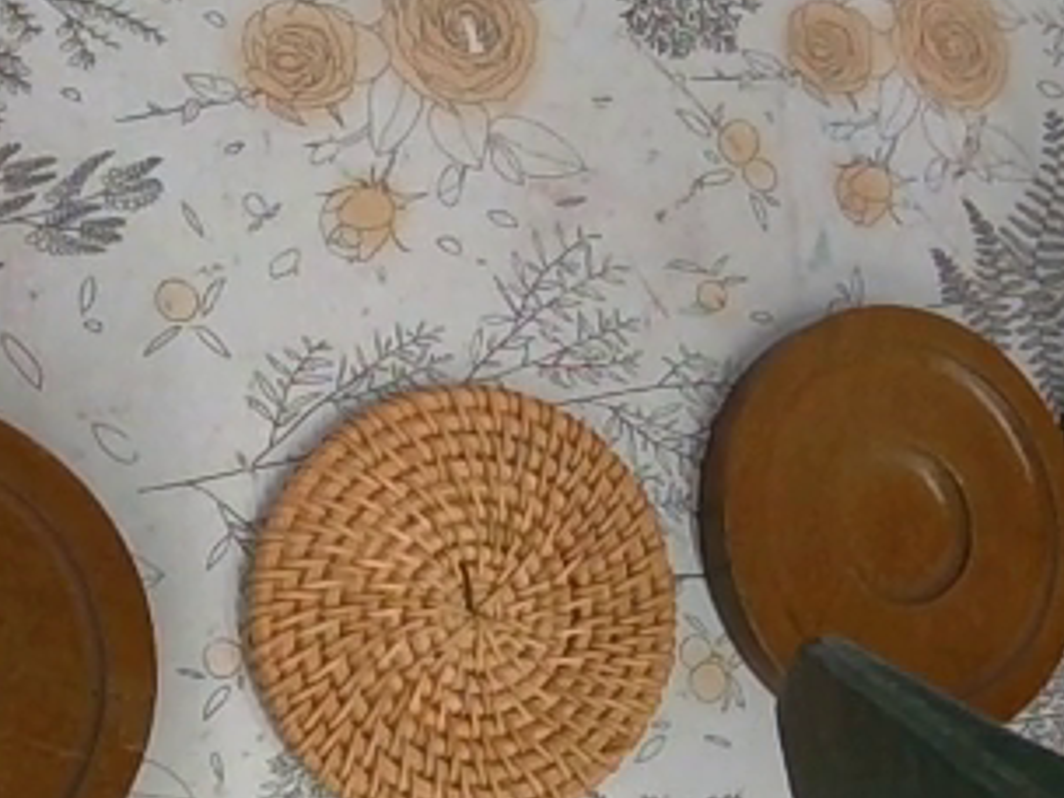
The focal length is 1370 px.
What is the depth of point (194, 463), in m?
0.284
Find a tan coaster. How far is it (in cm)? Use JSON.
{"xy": [460, 589], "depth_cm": 29.5}
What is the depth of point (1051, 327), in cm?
36.9
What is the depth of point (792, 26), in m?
0.354
